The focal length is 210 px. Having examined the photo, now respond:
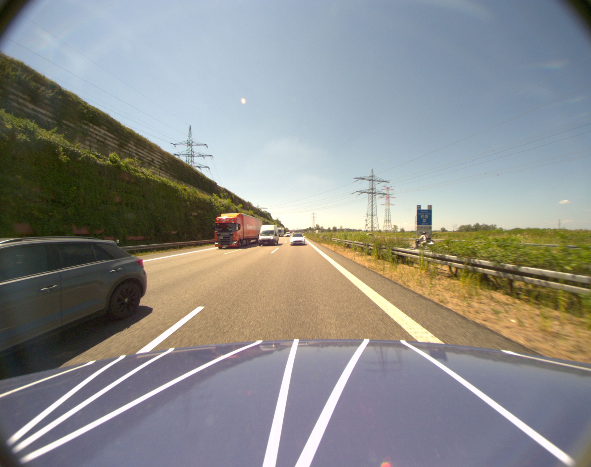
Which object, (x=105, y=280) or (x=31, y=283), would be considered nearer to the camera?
(x=31, y=283)

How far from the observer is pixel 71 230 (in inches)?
592

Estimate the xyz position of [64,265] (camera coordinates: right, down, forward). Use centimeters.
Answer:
(-337, 44, 301)

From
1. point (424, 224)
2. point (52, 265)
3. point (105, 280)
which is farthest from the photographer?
point (424, 224)

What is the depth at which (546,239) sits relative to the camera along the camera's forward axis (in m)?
21.6

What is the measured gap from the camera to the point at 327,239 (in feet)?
97.5

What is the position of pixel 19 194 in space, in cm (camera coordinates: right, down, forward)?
(-1617, -242, 1212)

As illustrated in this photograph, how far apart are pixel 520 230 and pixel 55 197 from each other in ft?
153

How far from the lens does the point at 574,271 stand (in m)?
3.26

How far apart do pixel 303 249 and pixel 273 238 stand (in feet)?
25.6

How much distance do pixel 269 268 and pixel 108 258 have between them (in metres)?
6.40

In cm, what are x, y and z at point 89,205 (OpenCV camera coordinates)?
(-1668, -243, 1669)

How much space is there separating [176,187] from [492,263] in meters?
33.9

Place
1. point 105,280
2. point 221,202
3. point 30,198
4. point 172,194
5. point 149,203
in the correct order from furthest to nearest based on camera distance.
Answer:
point 221,202
point 172,194
point 149,203
point 30,198
point 105,280

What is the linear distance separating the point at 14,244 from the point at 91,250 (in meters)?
14.5

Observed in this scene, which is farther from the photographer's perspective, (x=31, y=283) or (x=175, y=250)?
(x=175, y=250)

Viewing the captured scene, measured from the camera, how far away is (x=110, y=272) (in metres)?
3.63

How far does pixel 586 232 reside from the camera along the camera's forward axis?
2005 centimetres

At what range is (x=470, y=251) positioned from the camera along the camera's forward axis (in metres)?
5.47

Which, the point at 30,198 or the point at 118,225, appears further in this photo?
the point at 118,225

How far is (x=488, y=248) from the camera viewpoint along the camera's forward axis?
4821 millimetres

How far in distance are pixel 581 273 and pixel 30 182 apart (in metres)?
23.9

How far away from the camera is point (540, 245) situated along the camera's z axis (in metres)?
19.2
